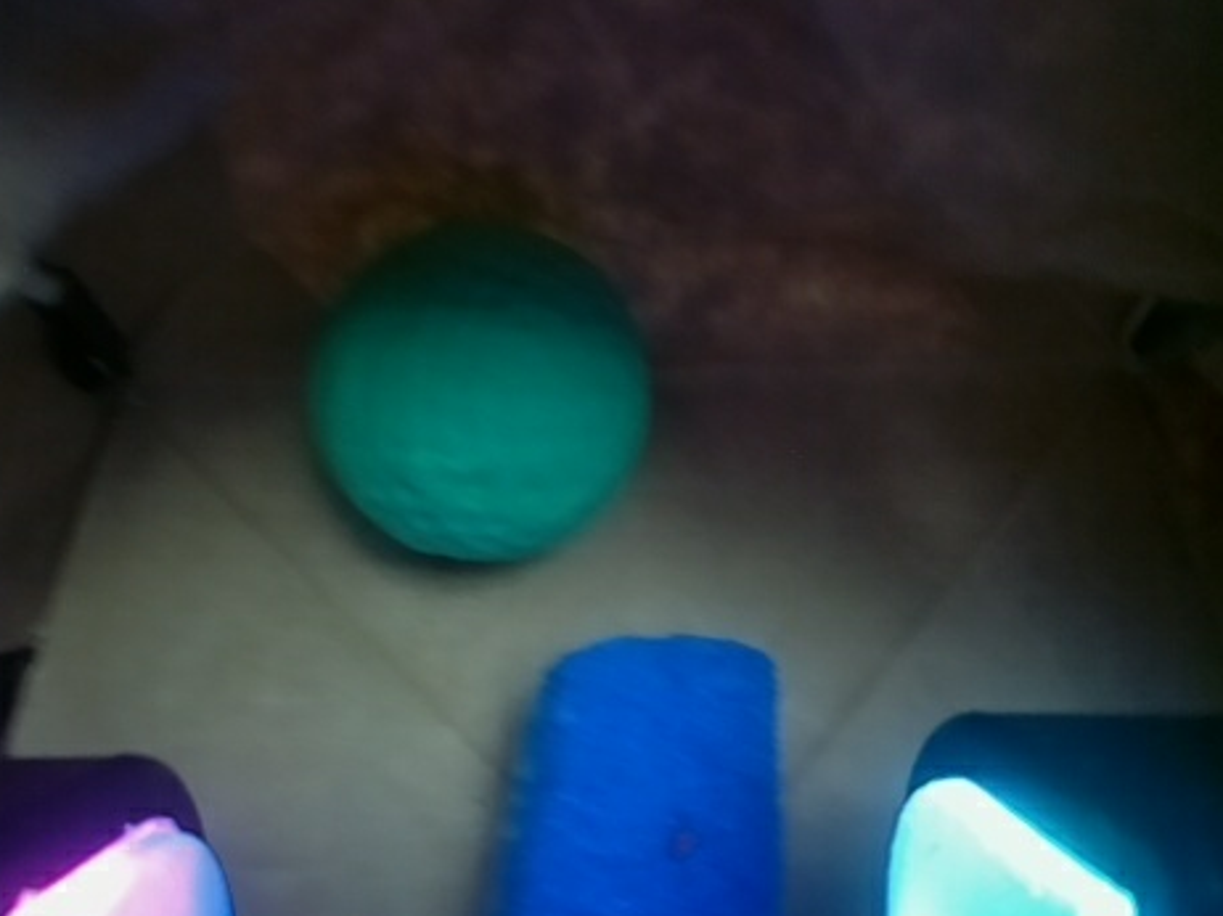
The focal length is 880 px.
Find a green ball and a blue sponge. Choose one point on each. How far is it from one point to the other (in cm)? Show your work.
Green ball: pixel (480, 390), depth ~ 9.2 cm
Blue sponge: pixel (631, 890), depth ~ 7.7 cm
Gap across the image ~ 4.8 cm
Depth gap = 9.2 - 7.7 = 1.5 cm
Straight-line distance = sqrt(gap across the image**2 + depth gap**2) = sqrt(4.8**2 + 1.5**2) = 5.0 cm
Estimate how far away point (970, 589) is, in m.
0.112
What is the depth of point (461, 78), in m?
0.098
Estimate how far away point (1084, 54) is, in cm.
7.8
